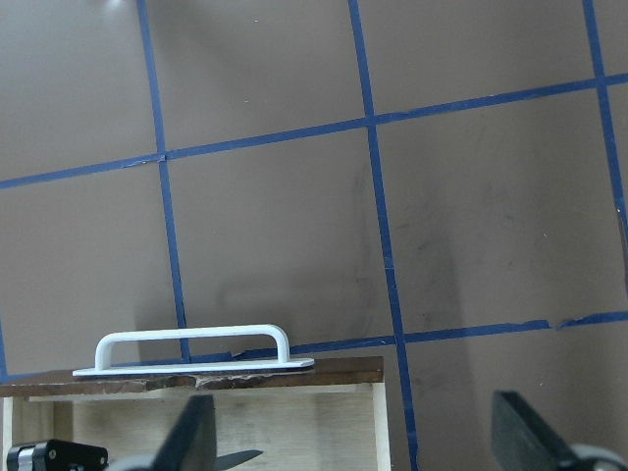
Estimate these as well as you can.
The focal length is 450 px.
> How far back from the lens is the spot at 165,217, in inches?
20.9 inches
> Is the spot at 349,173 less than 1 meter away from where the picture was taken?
yes
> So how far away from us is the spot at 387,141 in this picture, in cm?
49.5 centimeters
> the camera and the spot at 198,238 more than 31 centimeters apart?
yes
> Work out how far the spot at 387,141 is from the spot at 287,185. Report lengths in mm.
121 millimeters
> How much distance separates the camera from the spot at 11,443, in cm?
36.5 centimeters
